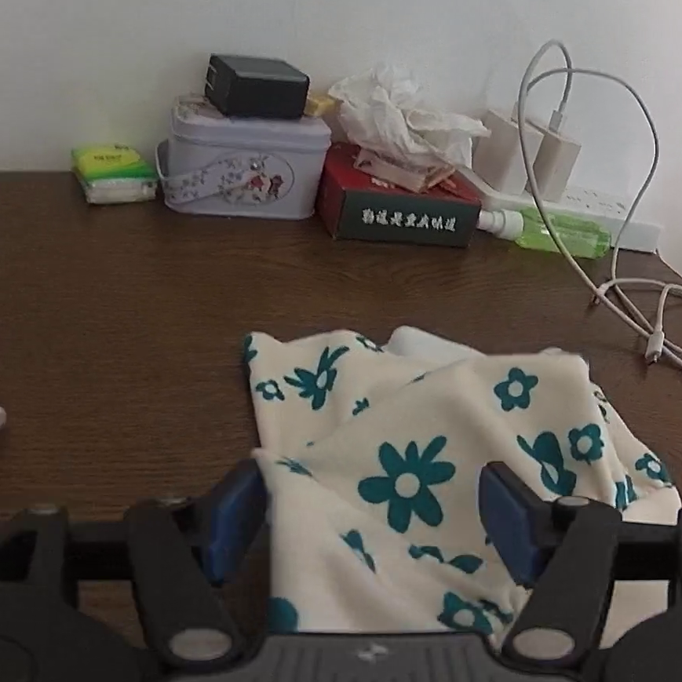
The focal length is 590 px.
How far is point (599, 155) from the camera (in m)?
0.522
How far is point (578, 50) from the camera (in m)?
0.449
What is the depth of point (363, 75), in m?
0.409
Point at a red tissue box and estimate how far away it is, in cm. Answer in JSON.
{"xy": [359, 205], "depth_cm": 36.7}
